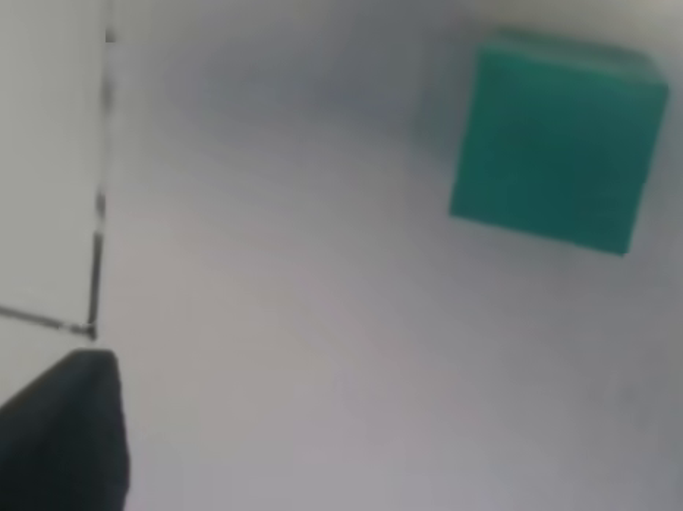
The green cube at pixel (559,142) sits 19.0 cm from the camera.
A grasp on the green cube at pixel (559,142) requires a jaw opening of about 3.9 cm.
